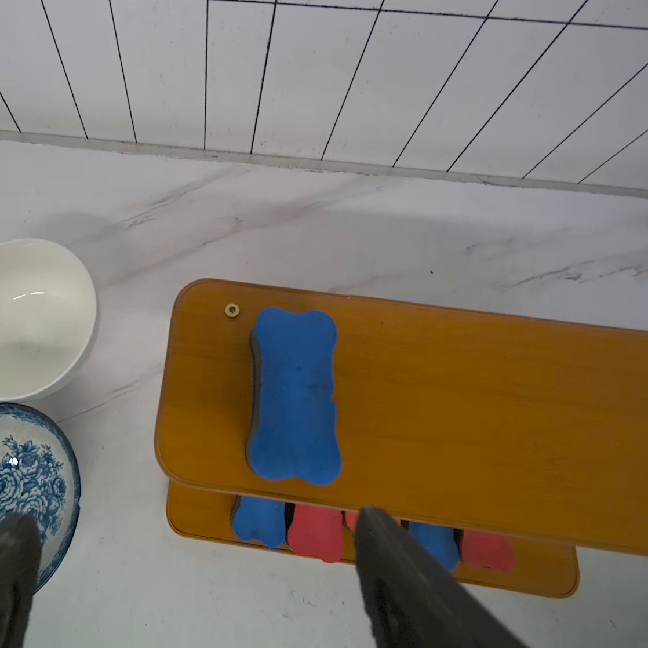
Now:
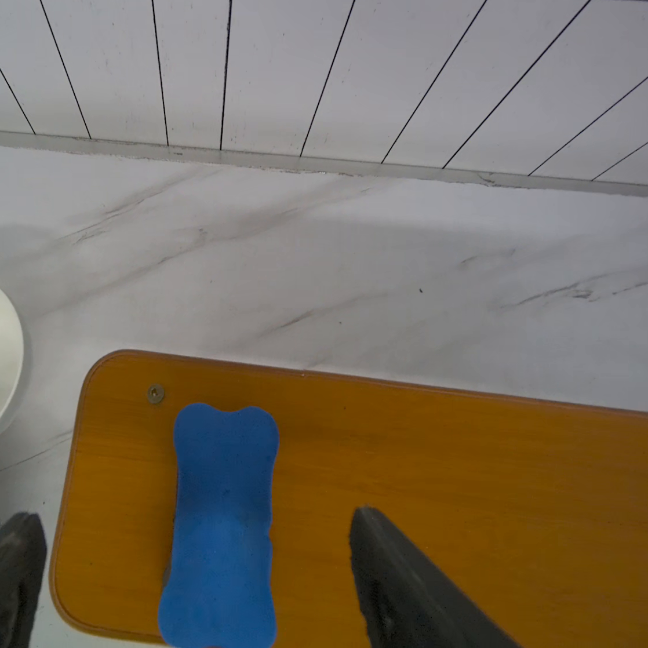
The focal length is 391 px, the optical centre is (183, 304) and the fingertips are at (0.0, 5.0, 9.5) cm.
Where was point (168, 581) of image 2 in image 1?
[256, 433]
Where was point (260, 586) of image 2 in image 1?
[328, 434]
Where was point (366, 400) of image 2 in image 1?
[399, 317]
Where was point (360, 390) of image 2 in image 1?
[394, 309]
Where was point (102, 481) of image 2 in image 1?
[194, 375]
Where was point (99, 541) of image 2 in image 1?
[193, 418]
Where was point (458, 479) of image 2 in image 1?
[474, 376]
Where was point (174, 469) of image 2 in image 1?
[255, 357]
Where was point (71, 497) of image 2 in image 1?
[168, 386]
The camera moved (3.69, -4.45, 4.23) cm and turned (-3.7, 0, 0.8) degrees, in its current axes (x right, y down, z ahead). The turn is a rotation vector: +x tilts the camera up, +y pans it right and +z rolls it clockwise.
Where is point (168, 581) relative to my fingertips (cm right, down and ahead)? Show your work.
Match in image 1: (256, 433)
Lens distortion: small
Corrected for the turn = (256, 433) rotated by (3.7, 0, -0.8) degrees = (256, 405)
Shift in y = 405 − 581 = -176 px
Pixels from centre = 405 − 304 = 101 px
Depth = (focal length × move down − pixels from centre × move ahead) / shift = (391 × (-4.45) − 101 × 4.23) / (-176) = (-1739.95 − 427.23) / (-176) = -2167.18 / (-176) = 12.3 cm
Right of the camera ≈ -0.5 cm
Down from the camera ≈ 8.2 cm
Offset = (right, down, depth) − fingertips = (-0.5, 8.2, 12.3) − (0.0, 5.0, 9.5) = (-0.5, 3.2, 2.8) cm
Would the fingertips close on that exact spot? no
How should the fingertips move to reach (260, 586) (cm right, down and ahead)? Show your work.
Match in image 1: (328, 434)
Lens distortion: small
Corrected for the turn = (328, 434) rotated by (3.7, 0, -0.8) degrees = (327, 405)
Shift in y = 405 − 586 = -181 px
Pixels from centre = 405 − 304 = 101 px
Depth = (focal length × move down − pixels from centre × move ahead) / shift = (391 × (-4.45) − 101 × 4.23) / (-181) = (-1739.95 − 427.23) / (-181) = -2167.18 / (-181) = 12.0 cm
Right of the camera ≈ 2.3 cm
Down from the camera ≈ 8.1 cm
Offset = (right, down, depth) − fingertips = (2.3, 8.1, 12.0) − (0.0, 5.0, 9.5) = (2.3, 3.1, 2.5) cm
Would the fingertips close on that exact spot? no
